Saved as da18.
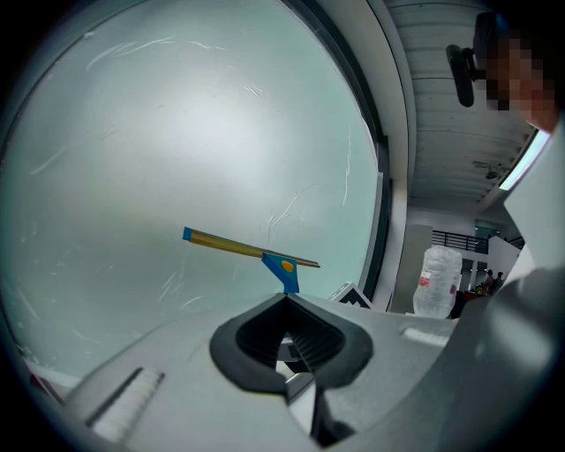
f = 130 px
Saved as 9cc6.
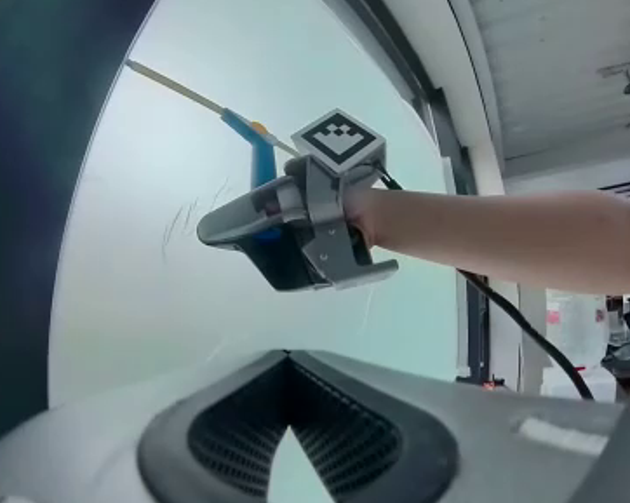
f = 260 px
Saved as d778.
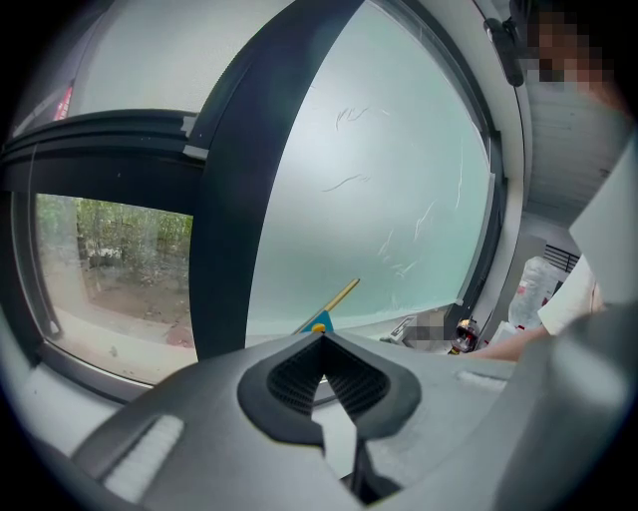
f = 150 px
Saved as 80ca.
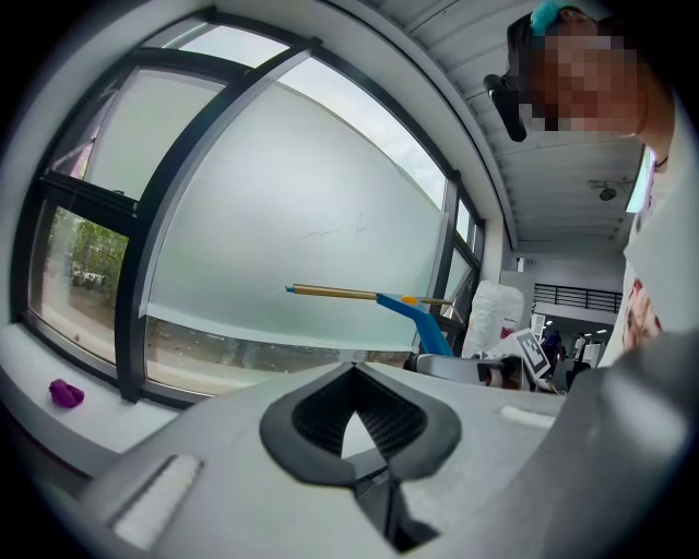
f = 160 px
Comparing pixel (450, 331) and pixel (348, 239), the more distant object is pixel (450, 331).
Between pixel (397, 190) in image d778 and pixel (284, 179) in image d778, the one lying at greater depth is pixel (397, 190) in image d778.
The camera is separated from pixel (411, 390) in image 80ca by 0.068 m.
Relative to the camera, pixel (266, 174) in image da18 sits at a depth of 0.222 m.
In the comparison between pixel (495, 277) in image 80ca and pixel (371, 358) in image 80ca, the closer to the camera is pixel (371, 358) in image 80ca.
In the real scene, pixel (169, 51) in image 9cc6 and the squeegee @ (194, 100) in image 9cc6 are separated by 0.072 m, point to point.
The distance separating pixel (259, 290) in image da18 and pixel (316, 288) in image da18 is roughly 0.246 m.
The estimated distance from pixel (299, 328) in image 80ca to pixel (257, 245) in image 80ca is 0.409 m.
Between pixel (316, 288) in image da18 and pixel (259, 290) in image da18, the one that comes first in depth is pixel (259, 290) in image da18.
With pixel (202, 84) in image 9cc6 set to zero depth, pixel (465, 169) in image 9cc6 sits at 1.994 m.
